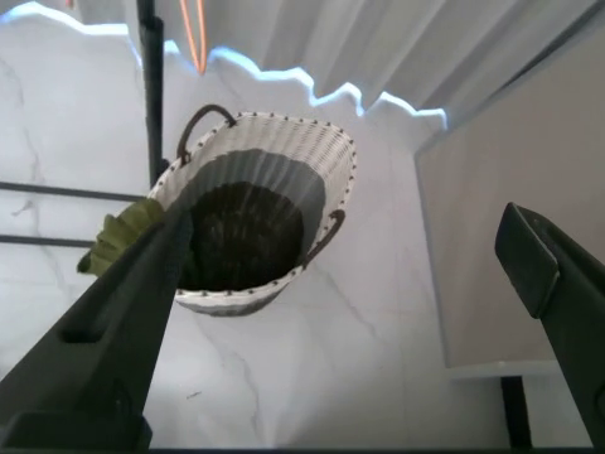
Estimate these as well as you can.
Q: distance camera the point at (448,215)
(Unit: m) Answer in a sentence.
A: The camera is separated from the point at (448,215) by 1.34 m.
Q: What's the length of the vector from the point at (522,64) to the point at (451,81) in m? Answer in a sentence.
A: Measured point to point, the point at (522,64) and the point at (451,81) are 0.24 m apart.
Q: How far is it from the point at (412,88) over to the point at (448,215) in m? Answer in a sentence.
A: The distance of the point at (412,88) from the point at (448,215) is about 0.50 m.
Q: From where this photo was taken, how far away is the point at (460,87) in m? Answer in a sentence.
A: In this image, the depth of the point at (460,87) is roughly 1.48 m.
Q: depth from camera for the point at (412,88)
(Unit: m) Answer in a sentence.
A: From the viewpoint of this photo, the point at (412,88) is 1.50 m away.
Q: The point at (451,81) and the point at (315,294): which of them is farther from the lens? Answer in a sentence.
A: Of the point at (451,81) and the point at (315,294), the camera is farther from the point at (451,81).
